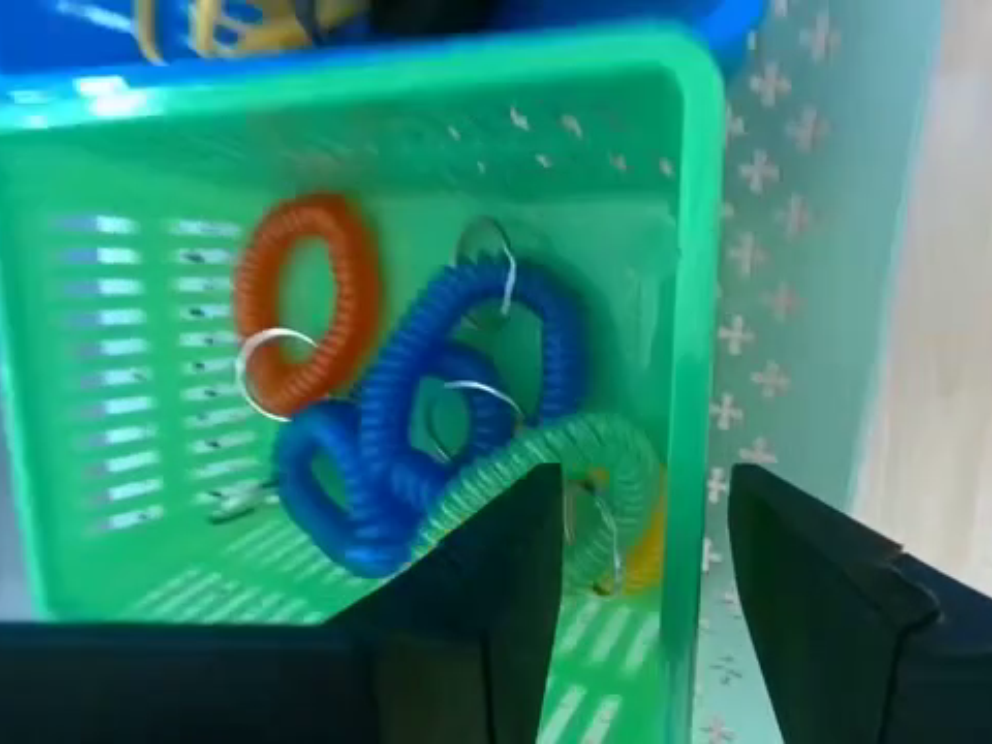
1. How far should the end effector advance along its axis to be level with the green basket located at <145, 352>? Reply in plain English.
The along-axis distance from the fingertips to the green basket located at <145, 352> works out to 14.4cm.
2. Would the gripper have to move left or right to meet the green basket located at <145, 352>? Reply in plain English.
In this image, the green basket located at <145, 352> sits on the gripper's left.
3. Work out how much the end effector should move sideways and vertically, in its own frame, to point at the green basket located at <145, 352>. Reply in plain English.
To center the green basket located at <145, 352> on the tool axis, the gripper moves 17.7cm left and 2.2cm down.
